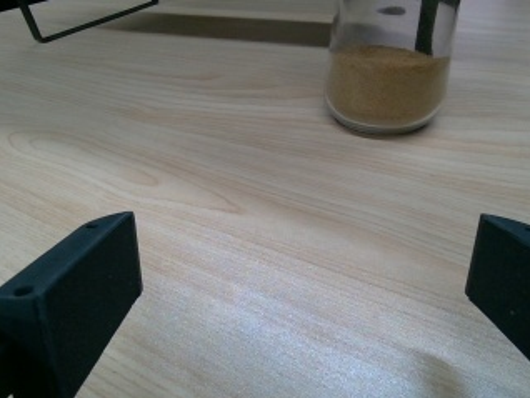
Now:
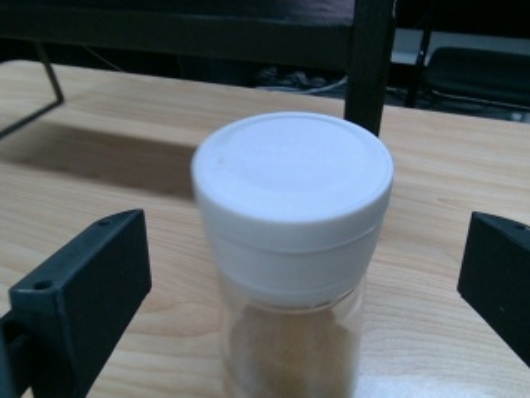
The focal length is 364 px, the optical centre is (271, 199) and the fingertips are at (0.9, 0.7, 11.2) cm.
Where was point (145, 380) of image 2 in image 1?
[256, 115]
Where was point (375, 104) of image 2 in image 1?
out of view
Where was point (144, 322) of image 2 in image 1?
[250, 92]
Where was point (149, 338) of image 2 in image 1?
[256, 99]
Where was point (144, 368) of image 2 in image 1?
[253, 111]
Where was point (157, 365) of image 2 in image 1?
[265, 109]
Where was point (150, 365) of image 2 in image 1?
[259, 109]
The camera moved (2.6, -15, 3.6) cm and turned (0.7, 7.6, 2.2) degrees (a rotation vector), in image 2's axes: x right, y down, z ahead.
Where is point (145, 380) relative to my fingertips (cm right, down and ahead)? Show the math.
In image 1: (256, 115)
Lens distortion: small
With the camera's turn undone = (256, 115) rotated by (-0.7, -7.6, -2.2) degrees = (204, 120)
Parallax in y = 120 - 380 = -260 px
Pixels from centre = 120 - 199 = -79 px
Depth = (focal length * move down - pixels from centre * move ahead) / parallax = (364 * (-15) - (-79) * 3.6) / (-260) = (-5460 - (-284.4)) / (-260) = -5175.6 / (-260) = 19.9 cm
Right of the camera = (x - centre x) * depth / focal length = (145 - 271) * 19.9 / 364 = -6.9 cm
Down from the camera = (y - centre y) * depth / focal length = (380 - 199) * 19.9 / 364 = 9.9 cm
From the fingertips = (right, down, depth) - fingertips = (-6.9, 9.9, 19.9) - (0.9, 0.7, 11.2) = (-7.8, 9.2, 8.7) cm
Between the fingers? no
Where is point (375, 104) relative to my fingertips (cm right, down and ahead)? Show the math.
In image 1: out of view, so can't triangulate
Depth: about 17.6 cm
Right of the camera = (x - centre x) * depth / focal length = (375 - 271) * 17.6 / 364 = 5.0 cm
Down from the camera = (y - centre y) * depth / focal length = (104 - 199) * 17.6 / 364 = -4.6 cm
From the fingertips = (right, down, depth) - fingertips = (5.0, -4.6, 17.6) - (0.9, 0.7, 11.2) = (4.1, -5.3, 6.4) cm
Between the fingers? no
